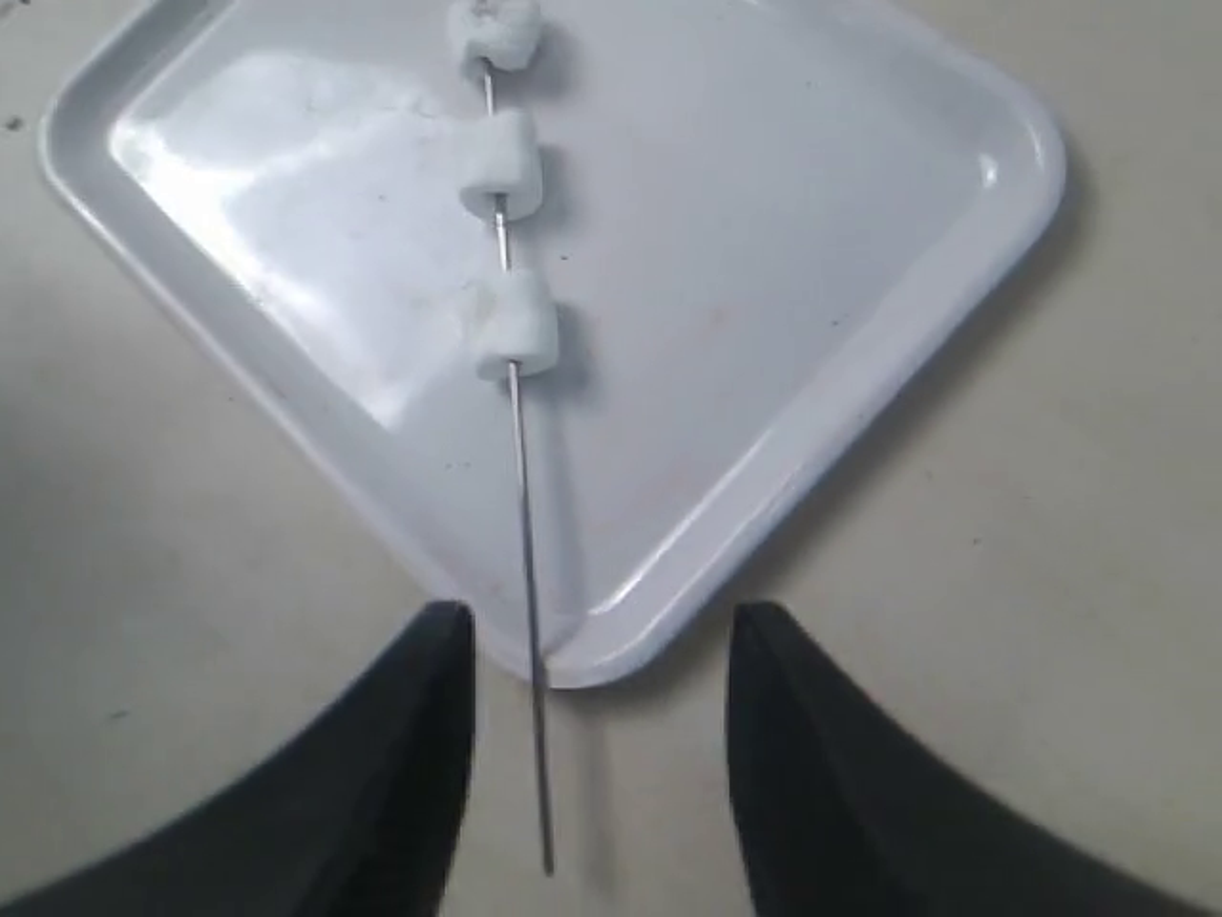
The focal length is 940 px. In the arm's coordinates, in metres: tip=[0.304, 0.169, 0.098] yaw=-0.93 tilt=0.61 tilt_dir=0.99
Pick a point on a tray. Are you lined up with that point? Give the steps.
Tray: at (795, 186)
Where the gripper would land if lowered straight down: (705, 647)
Gap right in the picture ≈ 0.025 m
Gap up in the picture ≈ 0.120 m
Picture right, in the arm's axes = (cos(yaw), sin(yaw)) = (cos(-0.93), sin(-0.93)) = (0.598, -0.802)
Picture up, in the arm's axes = (-sin(yaw), cos(yaw)) = (0.802, 0.598)
Move = gap right × picture right + gap up × picture up = 0.025 × (0.598, -0.802) + 0.120 × (0.802, 0.598) = (0.111, 0.052) m
Target = tip + move = (0.304, 0.169) + (0.111, 0.052) = (0.415, 0.221) m
Distance to move = √(0.111² + 0.052²) = 0.123 m
Lined up (within 0.02 m)? 0.123 ≥ 0.02, so no
